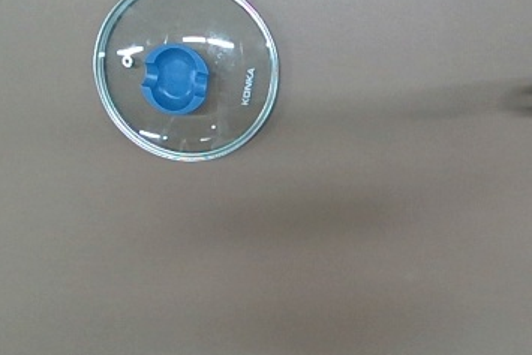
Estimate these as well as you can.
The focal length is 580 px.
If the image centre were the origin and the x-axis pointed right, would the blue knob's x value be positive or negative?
negative
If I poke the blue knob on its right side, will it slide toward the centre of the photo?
no
